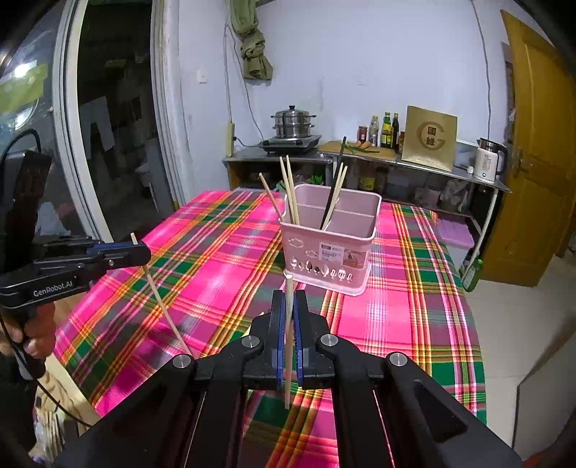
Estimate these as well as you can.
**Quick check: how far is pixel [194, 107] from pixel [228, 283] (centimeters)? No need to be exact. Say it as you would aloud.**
One hundred eighteen centimetres

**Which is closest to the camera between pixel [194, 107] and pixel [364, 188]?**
Pixel [194, 107]

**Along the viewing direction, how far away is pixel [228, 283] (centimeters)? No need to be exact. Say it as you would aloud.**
Thirty-nine centimetres

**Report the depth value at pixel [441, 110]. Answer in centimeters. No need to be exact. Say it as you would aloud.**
One hundred four centimetres

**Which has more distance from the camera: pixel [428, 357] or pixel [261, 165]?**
Pixel [261, 165]

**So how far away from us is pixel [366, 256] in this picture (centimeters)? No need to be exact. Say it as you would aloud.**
Thirty centimetres

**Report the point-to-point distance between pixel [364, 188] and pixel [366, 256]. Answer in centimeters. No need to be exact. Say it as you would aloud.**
One hundred thirty centimetres

